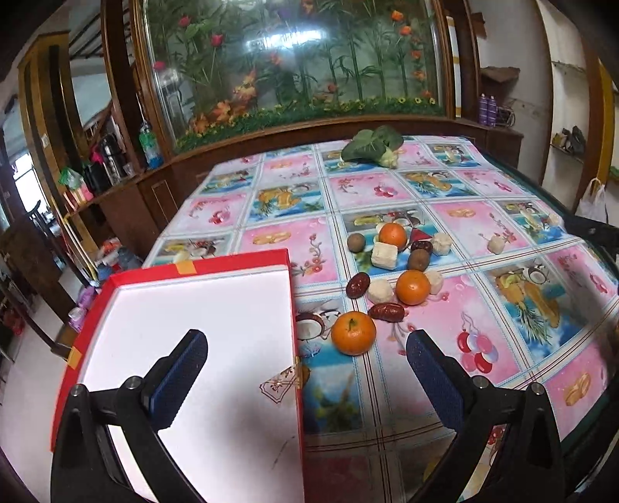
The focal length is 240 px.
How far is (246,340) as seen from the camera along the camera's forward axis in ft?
0.66

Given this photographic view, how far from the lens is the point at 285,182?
1.548 ft

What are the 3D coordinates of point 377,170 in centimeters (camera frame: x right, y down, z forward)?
(14.8, -19.4, 46.5)

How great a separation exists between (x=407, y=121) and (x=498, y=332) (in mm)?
1372

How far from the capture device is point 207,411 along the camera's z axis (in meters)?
0.15

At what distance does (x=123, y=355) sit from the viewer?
0.605 ft

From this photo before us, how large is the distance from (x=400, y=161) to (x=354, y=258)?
1.180 ft

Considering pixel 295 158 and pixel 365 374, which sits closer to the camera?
pixel 365 374

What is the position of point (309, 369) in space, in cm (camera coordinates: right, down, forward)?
(0.2, 8.6, 17.7)

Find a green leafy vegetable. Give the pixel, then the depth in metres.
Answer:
[373, 147], 0.452 metres

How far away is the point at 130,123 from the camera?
3.303 ft

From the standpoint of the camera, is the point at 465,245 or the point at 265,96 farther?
the point at 265,96

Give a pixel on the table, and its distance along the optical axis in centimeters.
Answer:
(503, 348), 14.8 centimeters

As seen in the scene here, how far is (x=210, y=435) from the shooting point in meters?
0.13

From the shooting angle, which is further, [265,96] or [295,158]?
[265,96]

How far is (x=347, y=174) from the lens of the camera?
1.519 feet

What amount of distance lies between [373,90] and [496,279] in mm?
1386

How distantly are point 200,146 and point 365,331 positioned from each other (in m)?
1.44

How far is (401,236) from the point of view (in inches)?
9.75
